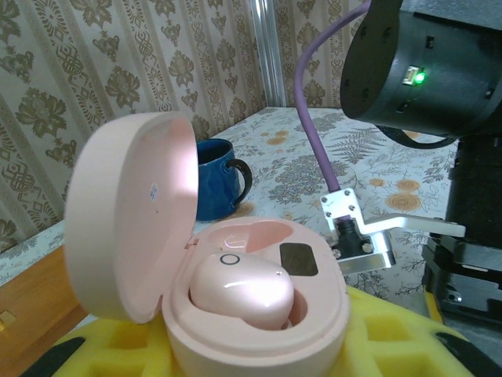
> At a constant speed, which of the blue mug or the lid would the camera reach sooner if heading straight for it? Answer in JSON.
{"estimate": "the lid"}
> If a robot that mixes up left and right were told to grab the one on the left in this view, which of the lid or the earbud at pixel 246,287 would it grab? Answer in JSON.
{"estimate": "the earbud"}
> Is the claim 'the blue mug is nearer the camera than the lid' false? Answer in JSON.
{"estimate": "yes"}
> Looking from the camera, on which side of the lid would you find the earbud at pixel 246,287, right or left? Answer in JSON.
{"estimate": "right"}
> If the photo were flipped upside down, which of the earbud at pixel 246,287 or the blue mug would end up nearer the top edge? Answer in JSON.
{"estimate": "the earbud"}
